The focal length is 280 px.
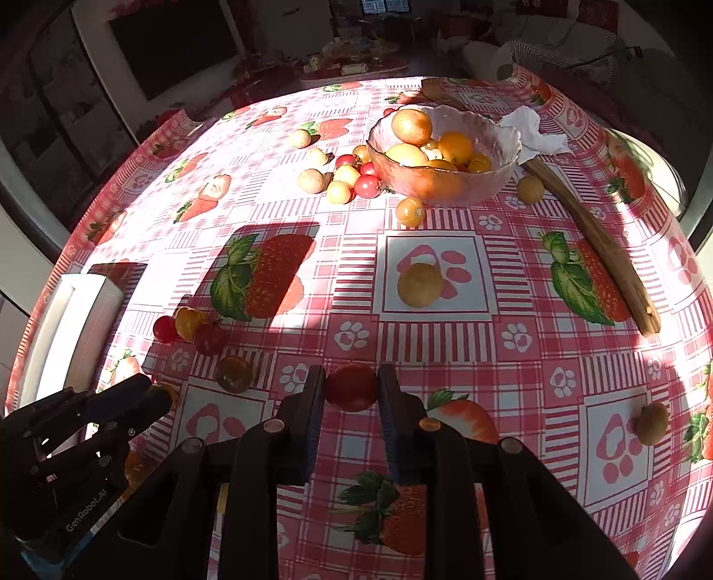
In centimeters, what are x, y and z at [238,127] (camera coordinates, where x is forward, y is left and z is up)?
(40.7, 21.1, 33.0)

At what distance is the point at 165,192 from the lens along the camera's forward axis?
1.095ft

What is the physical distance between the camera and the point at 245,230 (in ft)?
0.745

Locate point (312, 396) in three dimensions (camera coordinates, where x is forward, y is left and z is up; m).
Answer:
(0.091, 0.013, -0.032)

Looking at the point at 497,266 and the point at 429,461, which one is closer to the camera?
the point at 429,461

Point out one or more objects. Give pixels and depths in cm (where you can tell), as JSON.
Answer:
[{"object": "red tomato", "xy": [351, 387], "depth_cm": 11.2}, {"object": "crumpled tissue", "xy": [530, 130], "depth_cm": 19.1}, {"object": "glass bowl", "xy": [445, 178]}, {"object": "wooden stick", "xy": [592, 241]}]

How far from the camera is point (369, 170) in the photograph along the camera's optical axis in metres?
0.213

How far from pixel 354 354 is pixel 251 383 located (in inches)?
2.46

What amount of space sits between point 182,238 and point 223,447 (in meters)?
0.255

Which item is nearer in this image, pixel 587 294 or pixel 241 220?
pixel 587 294

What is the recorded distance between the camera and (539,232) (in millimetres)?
170

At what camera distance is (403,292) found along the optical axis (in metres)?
0.151

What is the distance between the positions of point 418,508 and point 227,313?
0.566 feet

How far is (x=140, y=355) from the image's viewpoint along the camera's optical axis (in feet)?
0.593

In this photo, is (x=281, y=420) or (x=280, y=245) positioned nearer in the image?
(x=281, y=420)

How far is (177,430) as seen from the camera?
143 mm

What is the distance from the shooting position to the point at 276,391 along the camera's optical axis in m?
0.148

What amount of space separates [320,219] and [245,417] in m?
0.157
